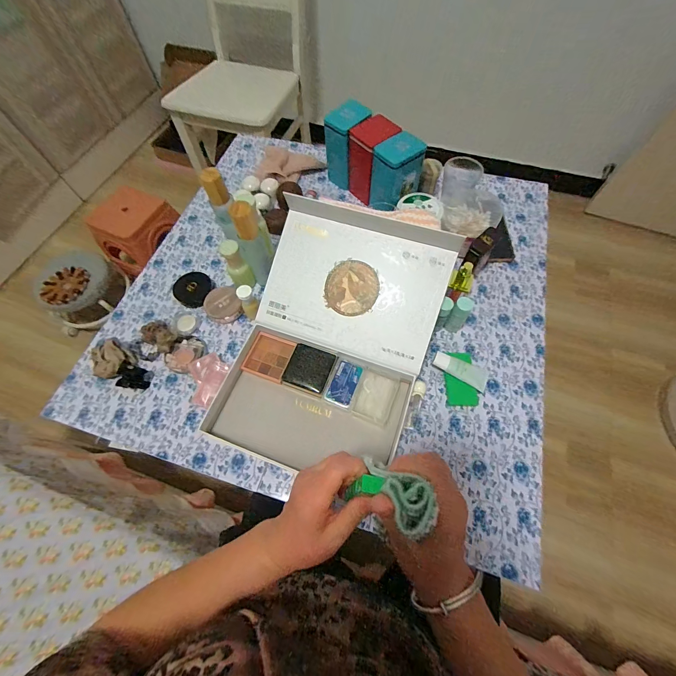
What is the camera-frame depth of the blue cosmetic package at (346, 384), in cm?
50.1
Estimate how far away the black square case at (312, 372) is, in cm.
51.3
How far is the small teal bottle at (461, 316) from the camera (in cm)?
53.6
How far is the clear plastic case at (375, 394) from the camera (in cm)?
49.1
